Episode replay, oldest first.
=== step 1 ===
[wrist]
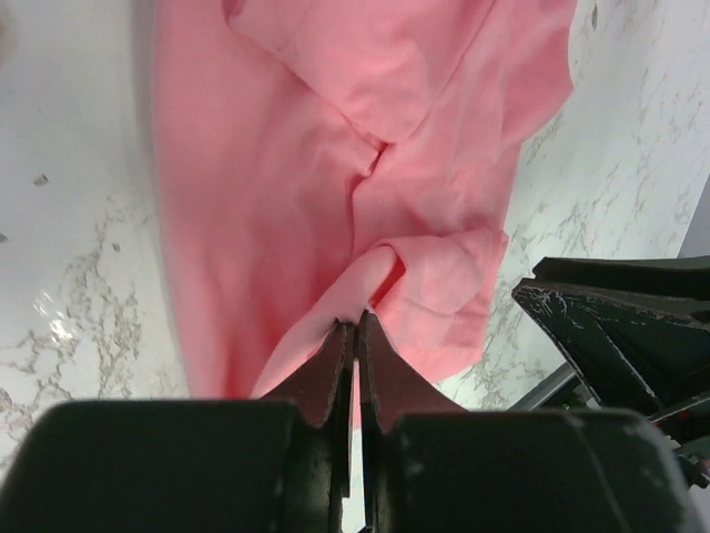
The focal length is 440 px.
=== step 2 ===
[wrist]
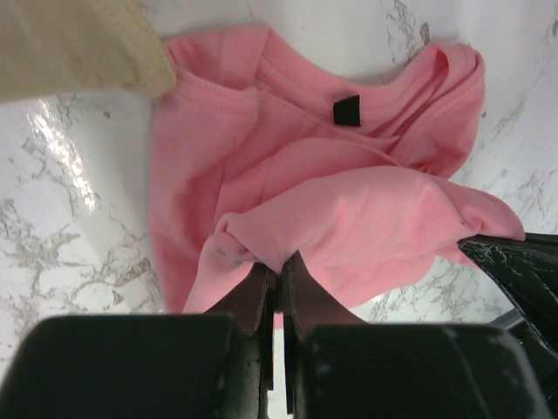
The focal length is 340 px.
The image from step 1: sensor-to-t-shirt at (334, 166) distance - 0.188 metres
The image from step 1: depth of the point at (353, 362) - 0.102 metres
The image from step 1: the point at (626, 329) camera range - 0.193 metres
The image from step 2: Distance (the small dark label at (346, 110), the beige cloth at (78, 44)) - 0.142 metres
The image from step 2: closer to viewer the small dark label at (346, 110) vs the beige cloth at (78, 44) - The beige cloth
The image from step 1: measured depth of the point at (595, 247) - 0.397 metres
